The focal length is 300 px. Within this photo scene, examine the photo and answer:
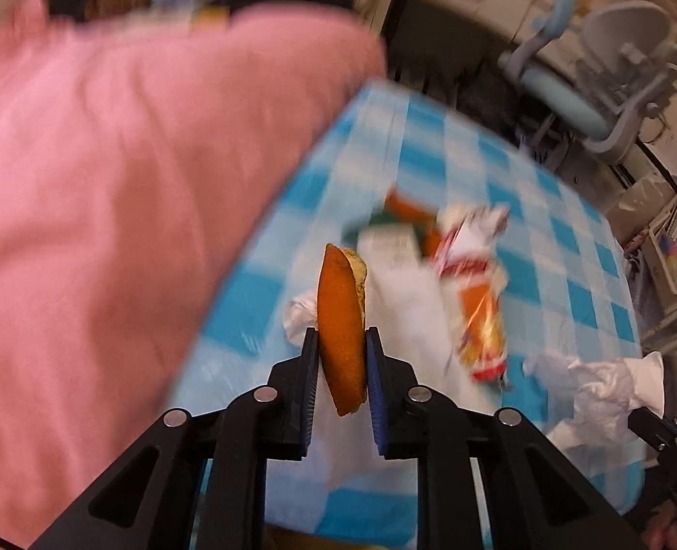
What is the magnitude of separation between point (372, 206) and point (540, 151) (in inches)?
50.38

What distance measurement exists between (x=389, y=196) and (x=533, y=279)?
17.0 cm

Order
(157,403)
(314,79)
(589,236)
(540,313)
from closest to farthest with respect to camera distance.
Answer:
(157,403)
(540,313)
(314,79)
(589,236)

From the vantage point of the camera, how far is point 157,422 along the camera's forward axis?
63mm

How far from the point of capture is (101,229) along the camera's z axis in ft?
0.41

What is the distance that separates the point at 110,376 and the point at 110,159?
5.31 inches

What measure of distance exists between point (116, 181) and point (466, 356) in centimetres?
24.1

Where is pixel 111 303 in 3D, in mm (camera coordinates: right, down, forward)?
(-114, 16, 118)

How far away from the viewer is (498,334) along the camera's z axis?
171 millimetres

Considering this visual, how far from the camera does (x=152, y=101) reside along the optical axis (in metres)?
0.18

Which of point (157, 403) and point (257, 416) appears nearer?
point (257, 416)

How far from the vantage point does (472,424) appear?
70 mm

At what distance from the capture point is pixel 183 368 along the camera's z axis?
0.469ft

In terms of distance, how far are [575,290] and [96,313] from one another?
418 millimetres

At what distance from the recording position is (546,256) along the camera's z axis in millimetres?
276

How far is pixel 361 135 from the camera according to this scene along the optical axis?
289mm

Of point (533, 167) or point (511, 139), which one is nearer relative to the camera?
point (533, 167)

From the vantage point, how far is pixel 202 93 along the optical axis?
0.20 meters

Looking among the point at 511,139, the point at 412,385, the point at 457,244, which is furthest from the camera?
the point at 511,139

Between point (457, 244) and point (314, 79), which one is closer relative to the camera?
point (457, 244)

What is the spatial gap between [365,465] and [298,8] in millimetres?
695

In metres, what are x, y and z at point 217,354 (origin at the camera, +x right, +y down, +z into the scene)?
(-0.067, 0.044, 0.151)

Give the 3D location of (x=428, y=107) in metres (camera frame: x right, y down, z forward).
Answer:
(0.132, -0.244, 0.374)
